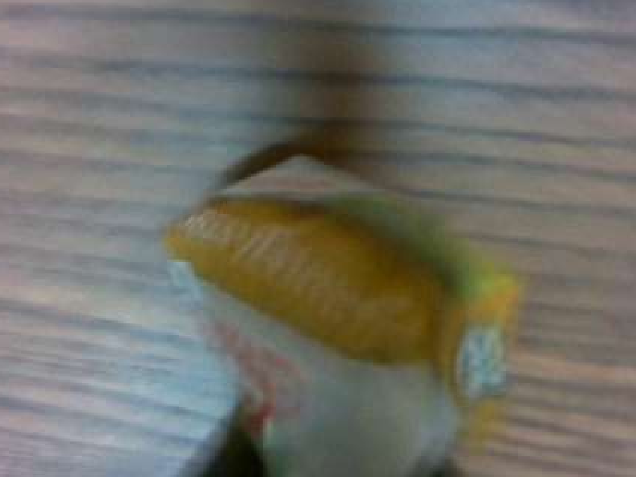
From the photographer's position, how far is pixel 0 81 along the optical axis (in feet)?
0.343

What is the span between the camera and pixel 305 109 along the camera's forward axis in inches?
4.18

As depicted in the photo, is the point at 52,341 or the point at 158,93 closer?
the point at 158,93

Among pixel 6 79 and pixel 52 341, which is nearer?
pixel 6 79

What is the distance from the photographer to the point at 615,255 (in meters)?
0.117

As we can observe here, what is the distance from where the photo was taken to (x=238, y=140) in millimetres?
109

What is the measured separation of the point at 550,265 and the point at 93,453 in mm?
134

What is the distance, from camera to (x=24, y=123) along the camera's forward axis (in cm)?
10.8

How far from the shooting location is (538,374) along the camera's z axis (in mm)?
130

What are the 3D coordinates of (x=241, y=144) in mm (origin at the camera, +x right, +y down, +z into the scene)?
(-17, -21, 109)

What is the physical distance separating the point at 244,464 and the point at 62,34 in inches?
3.59

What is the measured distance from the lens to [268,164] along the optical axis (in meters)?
0.110

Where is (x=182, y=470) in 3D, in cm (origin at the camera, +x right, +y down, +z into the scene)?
(-3.9, 6.7, 14.1)

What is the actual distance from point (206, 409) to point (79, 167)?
0.233ft

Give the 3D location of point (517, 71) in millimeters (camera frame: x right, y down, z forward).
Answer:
(42, -35, 103)

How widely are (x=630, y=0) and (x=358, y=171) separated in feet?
0.212

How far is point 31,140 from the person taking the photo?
10.9 cm

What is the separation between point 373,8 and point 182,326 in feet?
0.284

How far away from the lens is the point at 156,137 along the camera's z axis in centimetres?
10.9

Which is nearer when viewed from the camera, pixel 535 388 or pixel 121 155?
pixel 121 155

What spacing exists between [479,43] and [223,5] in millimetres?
53
